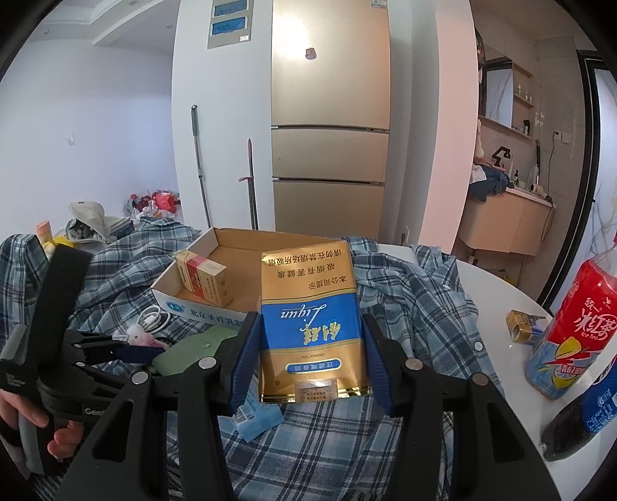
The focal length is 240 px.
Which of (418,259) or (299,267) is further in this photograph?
(418,259)

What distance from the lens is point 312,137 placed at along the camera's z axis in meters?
0.940

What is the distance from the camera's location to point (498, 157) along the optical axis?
1.153 meters

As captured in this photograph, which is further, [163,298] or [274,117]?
[274,117]

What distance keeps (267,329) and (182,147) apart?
1866 millimetres

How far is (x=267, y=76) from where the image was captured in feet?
3.917

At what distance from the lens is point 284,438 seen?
158 mm

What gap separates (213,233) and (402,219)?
138.0 centimetres

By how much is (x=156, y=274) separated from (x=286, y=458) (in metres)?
0.338

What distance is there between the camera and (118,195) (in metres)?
2.148

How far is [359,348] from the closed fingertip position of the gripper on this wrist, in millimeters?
37

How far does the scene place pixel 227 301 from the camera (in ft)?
0.985

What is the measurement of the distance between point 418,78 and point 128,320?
1.641 m

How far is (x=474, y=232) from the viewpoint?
44.13 inches

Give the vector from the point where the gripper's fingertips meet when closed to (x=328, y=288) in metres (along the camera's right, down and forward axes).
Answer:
(0.010, -0.021, -0.009)

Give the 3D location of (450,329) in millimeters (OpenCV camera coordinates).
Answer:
(156, 79, 216)

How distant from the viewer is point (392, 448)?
141mm

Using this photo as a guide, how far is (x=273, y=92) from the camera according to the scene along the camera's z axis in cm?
84.6

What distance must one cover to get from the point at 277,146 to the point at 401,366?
1.066 meters

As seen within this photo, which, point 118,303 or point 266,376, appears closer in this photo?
point 266,376

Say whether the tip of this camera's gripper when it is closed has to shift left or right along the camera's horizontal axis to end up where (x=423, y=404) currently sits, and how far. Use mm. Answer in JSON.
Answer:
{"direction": "right", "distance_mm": 33}

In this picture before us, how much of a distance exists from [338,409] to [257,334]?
14.0 cm

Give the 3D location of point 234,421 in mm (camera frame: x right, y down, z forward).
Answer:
(-58, 131, 149)

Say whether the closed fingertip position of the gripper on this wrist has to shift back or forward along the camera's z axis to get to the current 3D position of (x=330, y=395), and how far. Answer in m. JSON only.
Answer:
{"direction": "back", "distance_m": 0.037}

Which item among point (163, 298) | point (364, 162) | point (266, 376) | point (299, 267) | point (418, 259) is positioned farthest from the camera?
point (364, 162)

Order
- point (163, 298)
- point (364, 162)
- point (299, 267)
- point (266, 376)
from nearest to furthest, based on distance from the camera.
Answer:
point (266, 376) → point (299, 267) → point (163, 298) → point (364, 162)

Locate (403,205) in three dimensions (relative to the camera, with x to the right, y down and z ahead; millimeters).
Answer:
(646, -346, 1482)
